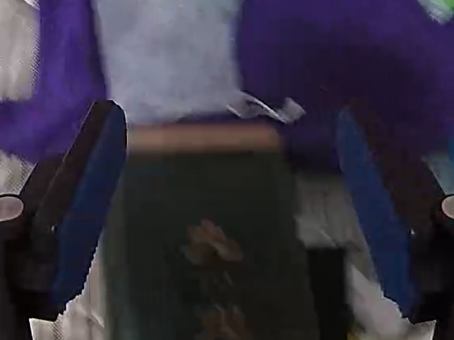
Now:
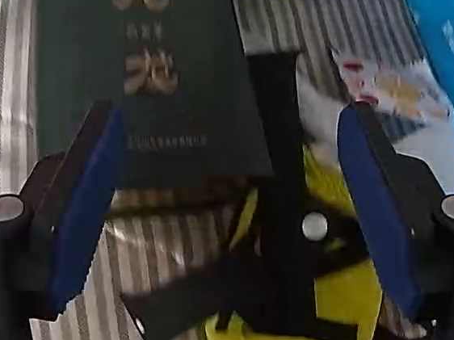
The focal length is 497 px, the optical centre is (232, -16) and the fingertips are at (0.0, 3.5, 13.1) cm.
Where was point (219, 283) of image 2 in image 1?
out of view
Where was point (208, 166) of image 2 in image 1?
out of view
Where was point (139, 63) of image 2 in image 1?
[211, 316]
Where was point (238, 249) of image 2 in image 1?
out of view
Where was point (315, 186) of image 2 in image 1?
out of view
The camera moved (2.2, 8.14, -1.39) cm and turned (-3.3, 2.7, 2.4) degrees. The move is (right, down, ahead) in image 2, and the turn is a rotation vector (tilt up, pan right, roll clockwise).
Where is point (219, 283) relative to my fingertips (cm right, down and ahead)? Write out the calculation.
In image 1: out of view, so can't triangulate
Depth by eye ≈ 17.1 cm
Right of the camera ≈ -0.5 cm
Down from the camera ≈ 11.8 cm
Offset = (right, down, depth) - fingertips = (-0.5, 11.8, 17.1) - (0.0, 3.5, 13.1) = (-0.5, 8.3, 4.0) cm
Between the fingers? no
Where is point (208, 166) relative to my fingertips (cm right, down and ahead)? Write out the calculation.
In image 1: out of view, so can't triangulate
Depth by eye ≈ 15.3 cm
Right of the camera ≈ -0.8 cm
Down from the camera ≈ 5.9 cm
Offset = (right, down, depth) - fingertips = (-0.8, 5.9, 15.3) - (0.0, 3.5, 13.1) = (-0.8, 2.4, 2.2) cm
Between the fingers? no
